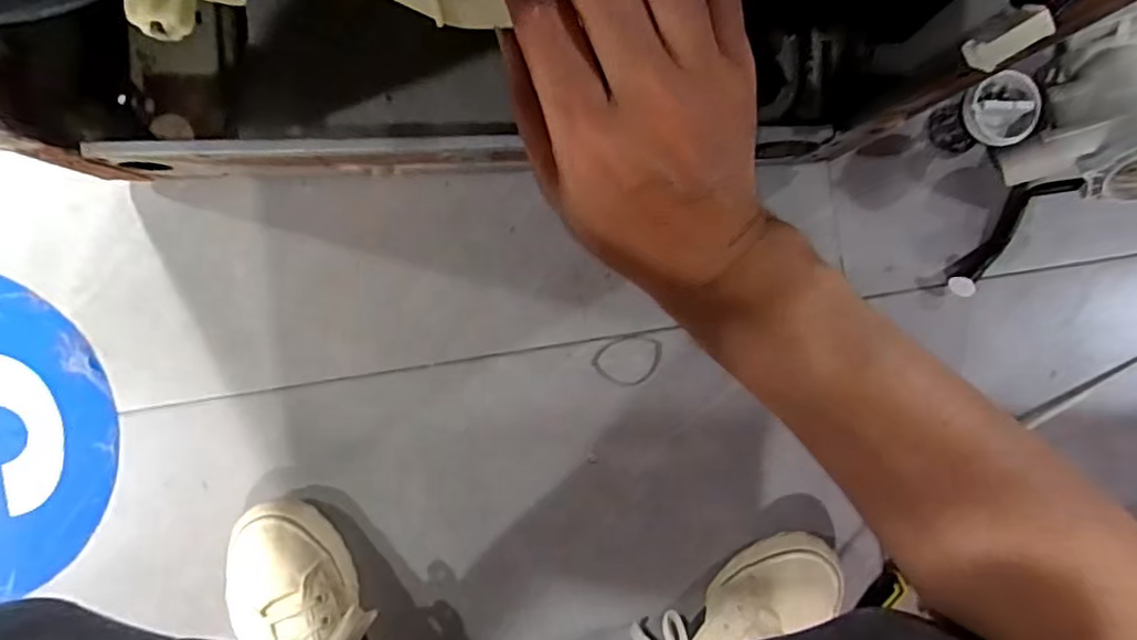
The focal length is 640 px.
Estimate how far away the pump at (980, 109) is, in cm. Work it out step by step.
Opposite edges: (932, 144), (1037, 81)
Physical span ≈ 10.7 cm
Apparent span = √((1037 − 932)² + (144 − 81)²) = 122 px
Depth = focal length × physical span ÷ apparent span = 640 × 10.7 ÷ 122 = 56.1 cm
